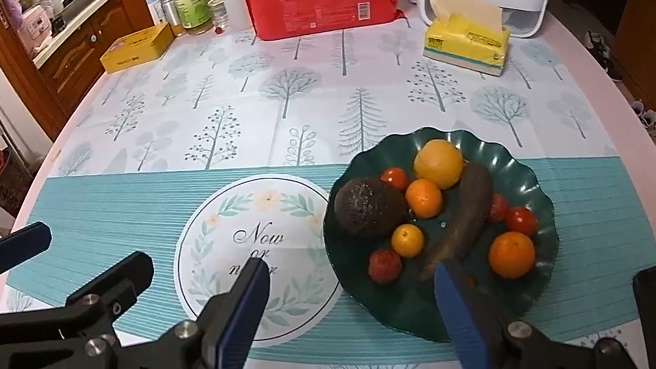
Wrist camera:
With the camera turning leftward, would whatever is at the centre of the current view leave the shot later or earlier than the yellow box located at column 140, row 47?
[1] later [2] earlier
[2]

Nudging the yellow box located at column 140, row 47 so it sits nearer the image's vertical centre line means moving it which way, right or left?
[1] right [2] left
[1]

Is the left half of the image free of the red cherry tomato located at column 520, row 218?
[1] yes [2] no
[1]

